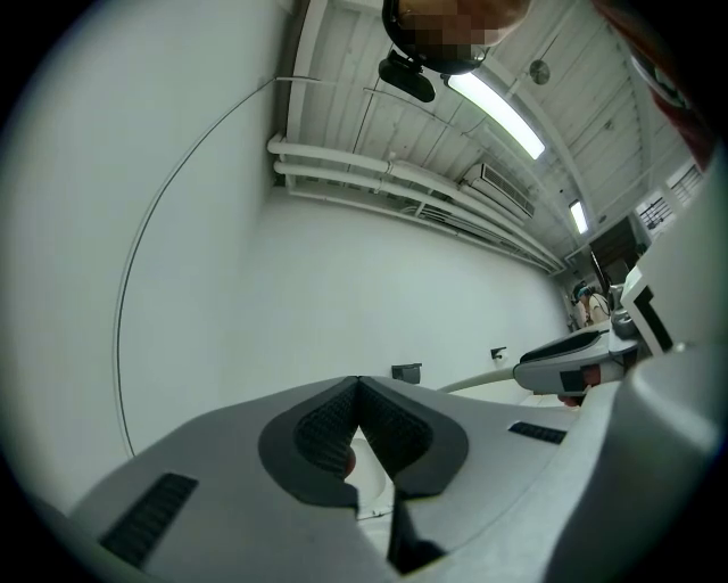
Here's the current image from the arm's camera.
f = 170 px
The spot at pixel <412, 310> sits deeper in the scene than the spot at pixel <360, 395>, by 1.22 metres.
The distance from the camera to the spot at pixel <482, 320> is 1.56 metres.
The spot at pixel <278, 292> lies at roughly 1.05 metres from the camera.
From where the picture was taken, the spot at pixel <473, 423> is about 0.05 metres away.
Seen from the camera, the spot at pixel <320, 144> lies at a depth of 1.28 metres.
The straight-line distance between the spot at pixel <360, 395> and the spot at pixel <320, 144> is 1.90 metres.
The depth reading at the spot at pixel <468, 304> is 1.58 metres.
